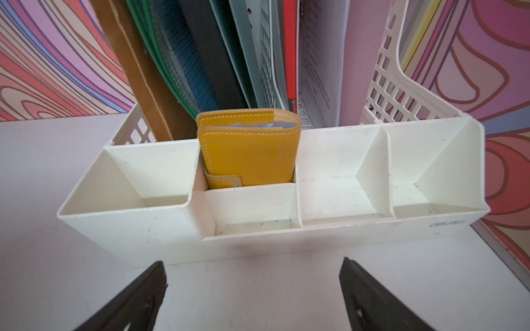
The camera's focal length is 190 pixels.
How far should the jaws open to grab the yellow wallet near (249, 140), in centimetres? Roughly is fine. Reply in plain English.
The width of the yellow wallet near (249, 140) is 7 centimetres.

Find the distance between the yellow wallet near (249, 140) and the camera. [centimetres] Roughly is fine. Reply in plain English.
From the viewpoint of this photo, the yellow wallet near (249, 140) is 13 centimetres away.

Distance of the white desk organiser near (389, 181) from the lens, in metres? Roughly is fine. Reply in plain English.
Measured from the camera, the white desk organiser near (389, 181) is 0.17 metres away.

